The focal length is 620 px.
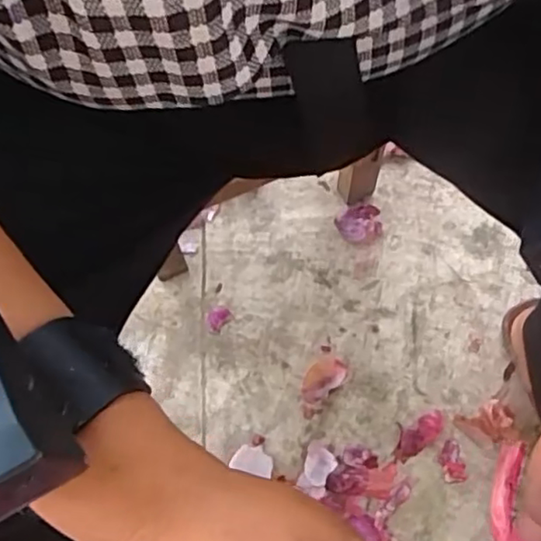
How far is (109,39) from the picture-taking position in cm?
23.3

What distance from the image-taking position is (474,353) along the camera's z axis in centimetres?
72.6

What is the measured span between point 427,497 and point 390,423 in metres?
0.093

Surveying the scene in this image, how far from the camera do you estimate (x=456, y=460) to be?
672 mm

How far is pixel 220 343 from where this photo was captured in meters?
0.746

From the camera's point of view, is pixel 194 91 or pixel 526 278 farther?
pixel 526 278

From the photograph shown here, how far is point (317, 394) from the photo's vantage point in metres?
0.698

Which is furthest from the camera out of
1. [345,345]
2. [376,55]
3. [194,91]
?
[345,345]

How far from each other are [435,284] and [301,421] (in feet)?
0.771

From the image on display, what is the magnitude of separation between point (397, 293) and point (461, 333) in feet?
0.294

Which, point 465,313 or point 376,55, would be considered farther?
point 465,313

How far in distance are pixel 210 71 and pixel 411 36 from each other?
0.104m

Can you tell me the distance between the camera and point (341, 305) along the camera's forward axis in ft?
2.488

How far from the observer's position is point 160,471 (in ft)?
0.630

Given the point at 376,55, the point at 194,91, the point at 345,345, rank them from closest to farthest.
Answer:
1. the point at 194,91
2. the point at 376,55
3. the point at 345,345

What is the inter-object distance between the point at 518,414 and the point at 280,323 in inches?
11.68

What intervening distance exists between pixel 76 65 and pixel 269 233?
1.816ft

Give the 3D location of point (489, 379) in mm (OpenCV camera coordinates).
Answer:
(258, 132, 711)

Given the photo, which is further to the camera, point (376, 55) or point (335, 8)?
point (376, 55)

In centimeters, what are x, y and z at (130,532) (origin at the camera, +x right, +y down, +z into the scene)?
(-4.5, 8.5, 18.8)

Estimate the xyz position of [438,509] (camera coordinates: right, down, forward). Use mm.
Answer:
(189, 269, 653)

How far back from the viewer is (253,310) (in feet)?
2.474

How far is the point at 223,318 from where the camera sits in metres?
0.754
